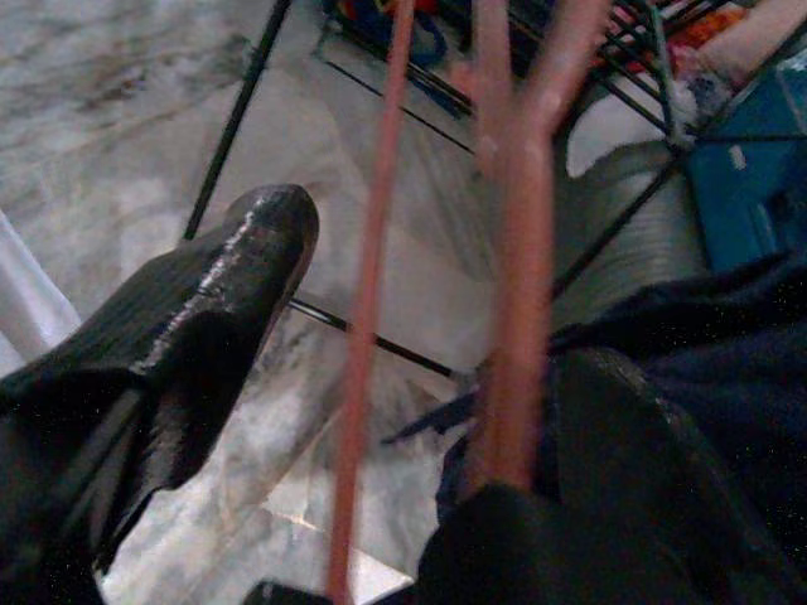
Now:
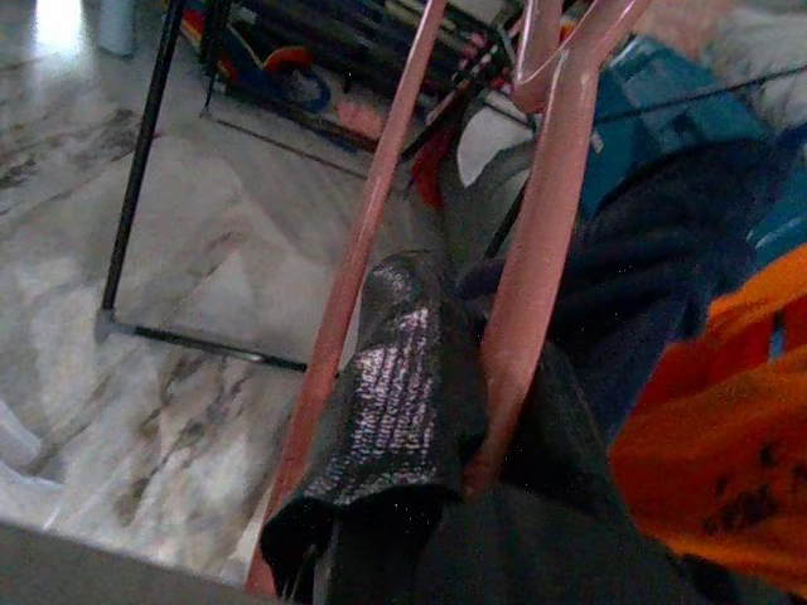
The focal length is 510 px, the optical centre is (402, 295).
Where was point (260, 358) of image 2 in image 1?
[322, 316]
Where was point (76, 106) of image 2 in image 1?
[193, 25]
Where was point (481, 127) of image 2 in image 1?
[601, 116]
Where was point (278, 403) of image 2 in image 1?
[332, 365]
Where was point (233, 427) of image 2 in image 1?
[285, 380]
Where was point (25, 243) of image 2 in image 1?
[125, 158]
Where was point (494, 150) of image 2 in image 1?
[612, 143]
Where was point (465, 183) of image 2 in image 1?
[573, 174]
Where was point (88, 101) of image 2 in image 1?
[207, 22]
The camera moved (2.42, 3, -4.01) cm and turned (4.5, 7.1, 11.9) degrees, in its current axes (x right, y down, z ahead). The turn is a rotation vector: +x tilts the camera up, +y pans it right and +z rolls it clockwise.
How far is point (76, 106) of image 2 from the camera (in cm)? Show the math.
Same point in image 1: (193, 25)
Lens distortion: small
Corrected for the turn = (193, 25) rotated by (-4.5, -7.1, -11.9) degrees = (74, 114)
Disparity in y = 114 - 106 = 8 px, too small to triangulate
Depth ≈ 101.6 cm
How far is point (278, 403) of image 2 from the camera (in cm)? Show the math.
Same point in image 1: (332, 365)
Lens distortion: small
Corrected for the turn = (332, 365) rotated by (-4.5, -7.1, -11.9) degrees = (286, 428)
Disparity in y = 428 - 403 = 25 px
Pixels from centre = 428 - 295 = 133 px
Depth = (focal length · move down - pixels from centre · move ahead) / disparity = (510 · 3 - 133 · (-4.01)) / 25 = (1530 - (-533.33)) / 25 = 2063.33 / 25 = 82.5 cm
